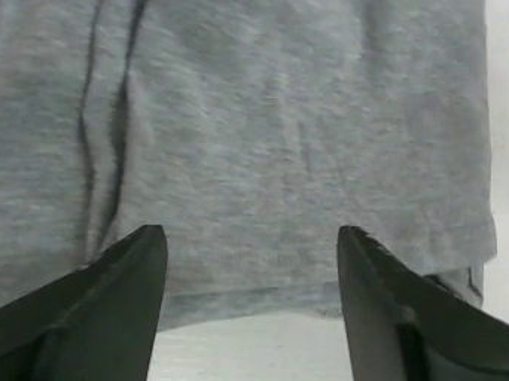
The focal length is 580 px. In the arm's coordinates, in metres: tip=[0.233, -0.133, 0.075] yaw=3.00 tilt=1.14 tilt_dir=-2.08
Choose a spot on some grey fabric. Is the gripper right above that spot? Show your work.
Grey fabric: at (223, 40)
Where the gripper would land: (177, 241)
Error right in the picture ≈ 0.013 m
Error up in the picture ≈ 0.065 m
Picture right, in the arm's axes = (cos(yaw), sin(yaw)) = (cos(3.00), sin(3.00)) = (-0.990, 0.141)
Picture up, in the arm's axes = (-sin(yaw), cos(yaw)) = (-0.141, -0.990)
Move = error right × picture right + error up × picture up = 0.013 × (-0.990, 0.141) + 0.065 × (-0.141, -0.990) = (-0.022, -0.063) m
Target = tip + move = (0.233, -0.133) + (-0.022, -0.063) = (0.211, -0.196) m
Length of the move = √((-0.022)² + (-0.063)²) = 0.067 m
Lined up (within 0.02 m)? 0.067 ≥ 0.02, so no
